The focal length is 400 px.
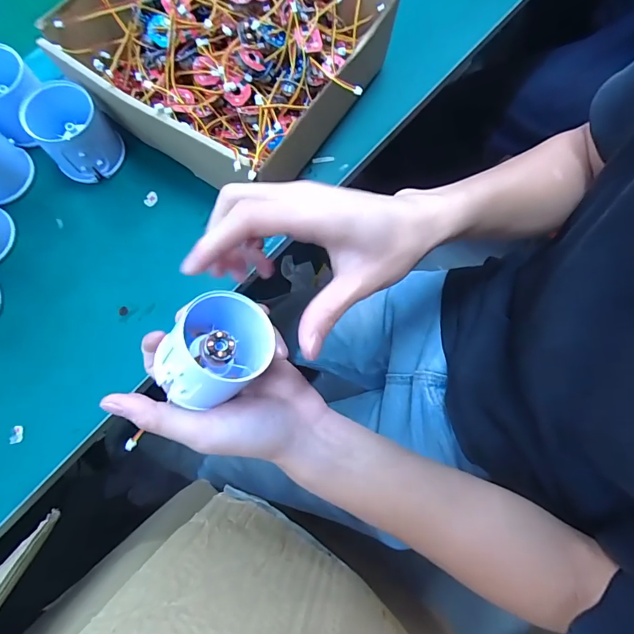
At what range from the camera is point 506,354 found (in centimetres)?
36.5

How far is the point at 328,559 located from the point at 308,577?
0.091 ft

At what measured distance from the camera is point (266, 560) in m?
0.266

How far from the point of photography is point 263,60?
0.306 meters

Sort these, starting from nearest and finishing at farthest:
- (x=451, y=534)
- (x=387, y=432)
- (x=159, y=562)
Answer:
(x=159, y=562) → (x=451, y=534) → (x=387, y=432)

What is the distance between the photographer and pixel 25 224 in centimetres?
32.7

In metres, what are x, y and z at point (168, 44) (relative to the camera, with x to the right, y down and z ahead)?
(-0.115, -0.210, 0.309)

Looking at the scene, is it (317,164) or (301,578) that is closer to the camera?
(301,578)

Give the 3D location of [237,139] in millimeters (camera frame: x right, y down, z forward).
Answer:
(-63, -141, 319)

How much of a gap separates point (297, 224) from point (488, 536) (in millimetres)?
238

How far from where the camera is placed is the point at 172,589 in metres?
0.217

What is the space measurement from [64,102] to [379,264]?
0.909 ft

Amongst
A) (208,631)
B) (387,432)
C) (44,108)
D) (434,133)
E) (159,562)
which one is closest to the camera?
(208,631)

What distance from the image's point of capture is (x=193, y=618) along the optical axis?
0.676 ft

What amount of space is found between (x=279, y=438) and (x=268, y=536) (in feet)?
0.345

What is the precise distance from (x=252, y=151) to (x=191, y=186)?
0.198ft

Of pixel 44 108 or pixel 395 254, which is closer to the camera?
pixel 395 254

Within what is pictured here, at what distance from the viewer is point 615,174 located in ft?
0.906

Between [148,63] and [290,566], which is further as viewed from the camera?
[148,63]

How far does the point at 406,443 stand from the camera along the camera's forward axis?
44.9cm

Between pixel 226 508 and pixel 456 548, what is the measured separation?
0.529ft

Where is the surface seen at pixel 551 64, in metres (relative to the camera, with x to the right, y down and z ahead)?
(0.385, -0.416, 0.659)

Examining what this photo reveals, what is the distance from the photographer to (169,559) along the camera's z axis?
235 mm
